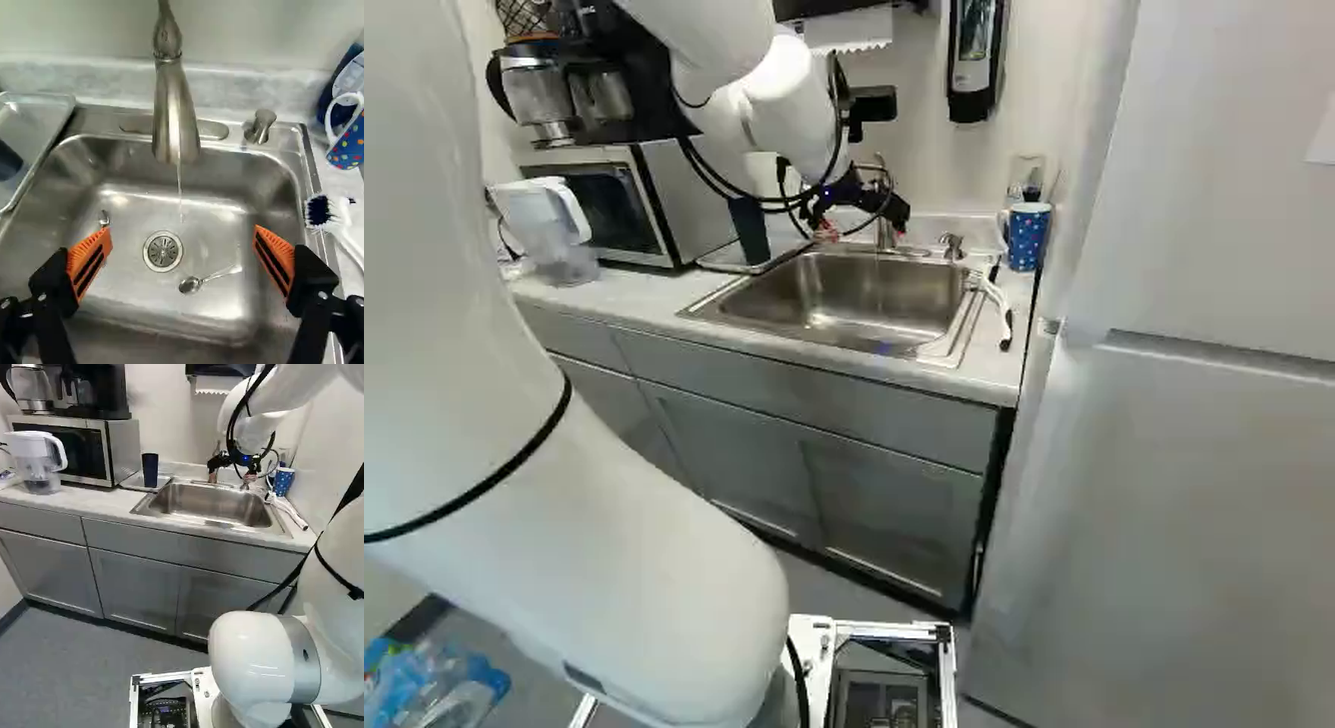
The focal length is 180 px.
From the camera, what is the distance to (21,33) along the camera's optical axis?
15.72 inches

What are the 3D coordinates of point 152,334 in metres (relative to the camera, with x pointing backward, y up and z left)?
(-0.386, -0.340, 0.065)

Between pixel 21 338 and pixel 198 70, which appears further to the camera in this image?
pixel 198 70

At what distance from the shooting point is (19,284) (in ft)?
1.163

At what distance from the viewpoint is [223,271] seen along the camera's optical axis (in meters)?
0.470

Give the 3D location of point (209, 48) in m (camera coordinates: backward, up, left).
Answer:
(-0.383, 0.276, -0.057)

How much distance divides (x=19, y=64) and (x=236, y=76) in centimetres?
52.3

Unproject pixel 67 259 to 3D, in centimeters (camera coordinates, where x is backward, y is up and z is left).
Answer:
(-12.3, -5.4, 7.9)

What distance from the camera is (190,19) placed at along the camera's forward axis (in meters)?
0.345

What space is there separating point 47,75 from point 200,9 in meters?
0.392

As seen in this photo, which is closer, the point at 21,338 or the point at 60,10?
the point at 21,338

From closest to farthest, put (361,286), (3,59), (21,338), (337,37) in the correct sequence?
(21,338) → (361,286) → (337,37) → (3,59)

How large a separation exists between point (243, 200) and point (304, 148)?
0.645 feet

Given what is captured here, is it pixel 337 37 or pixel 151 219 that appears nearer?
pixel 337 37

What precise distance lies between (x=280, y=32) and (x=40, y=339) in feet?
1.662

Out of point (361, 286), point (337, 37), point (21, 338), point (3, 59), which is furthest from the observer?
point (3, 59)

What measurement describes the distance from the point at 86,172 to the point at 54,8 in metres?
0.355

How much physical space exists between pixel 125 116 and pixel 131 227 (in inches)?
12.16

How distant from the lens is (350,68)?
31.7 centimetres

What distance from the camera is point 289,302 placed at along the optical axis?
11.8cm

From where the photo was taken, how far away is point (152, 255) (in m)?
0.500

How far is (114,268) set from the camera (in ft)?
1.583

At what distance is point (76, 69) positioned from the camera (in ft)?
1.421
